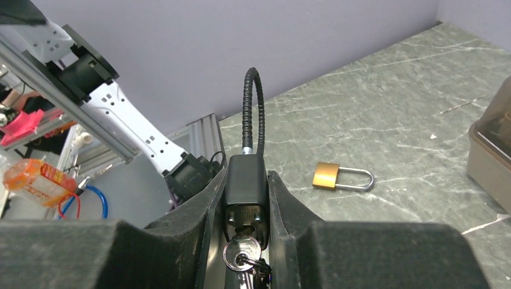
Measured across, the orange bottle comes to 10.7 centimetres.
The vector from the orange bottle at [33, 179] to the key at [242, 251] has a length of 83.8 centimetres.
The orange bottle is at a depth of 68.7 centimetres.
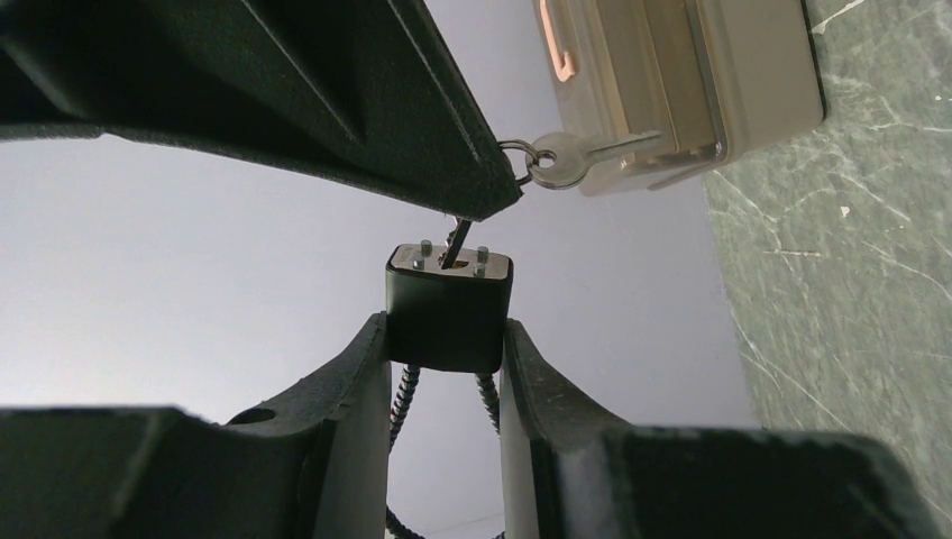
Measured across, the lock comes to 3.2 centimetres.
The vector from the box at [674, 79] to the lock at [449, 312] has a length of 44.8 centimetres.
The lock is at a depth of 12.8 centimetres.
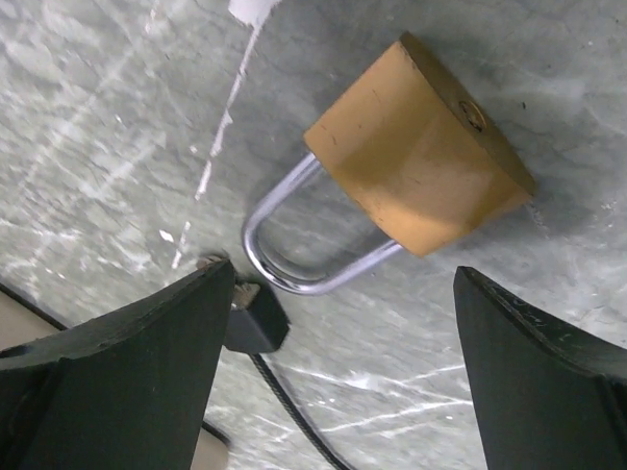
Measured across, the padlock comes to 5.4 centimetres.
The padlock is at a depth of 12.5 centimetres.
